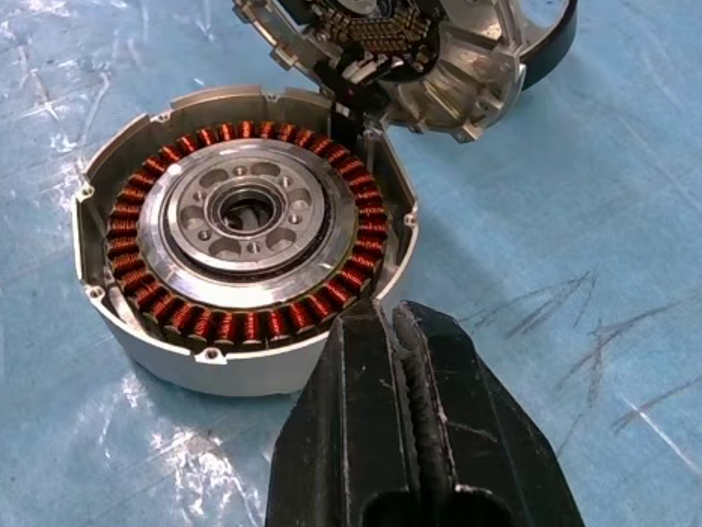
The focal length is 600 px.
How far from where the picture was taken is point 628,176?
21.6cm

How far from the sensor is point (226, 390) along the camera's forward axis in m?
0.148

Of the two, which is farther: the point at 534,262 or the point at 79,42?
the point at 79,42

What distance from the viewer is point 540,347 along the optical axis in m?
0.176

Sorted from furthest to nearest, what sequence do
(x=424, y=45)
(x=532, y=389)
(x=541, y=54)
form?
(x=541, y=54) → (x=532, y=389) → (x=424, y=45)

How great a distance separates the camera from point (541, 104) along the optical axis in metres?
0.236

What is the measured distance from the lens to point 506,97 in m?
0.129

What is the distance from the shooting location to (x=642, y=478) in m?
0.157

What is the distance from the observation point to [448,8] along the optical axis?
4.64 inches

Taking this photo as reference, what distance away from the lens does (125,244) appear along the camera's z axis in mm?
154

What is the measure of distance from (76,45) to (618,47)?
0.753ft

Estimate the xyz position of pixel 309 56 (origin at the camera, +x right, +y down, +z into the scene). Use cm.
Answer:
(-1.2, -5.8, 16.7)

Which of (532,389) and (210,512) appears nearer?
(210,512)

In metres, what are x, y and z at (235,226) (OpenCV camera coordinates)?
(-0.033, -0.010, 0.168)

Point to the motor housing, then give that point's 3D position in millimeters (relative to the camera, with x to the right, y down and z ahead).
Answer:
[243,240], at (-28, -6, 153)

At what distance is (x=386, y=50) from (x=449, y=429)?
0.358 feet

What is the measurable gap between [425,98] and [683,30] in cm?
17.8

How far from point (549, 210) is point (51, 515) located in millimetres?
174
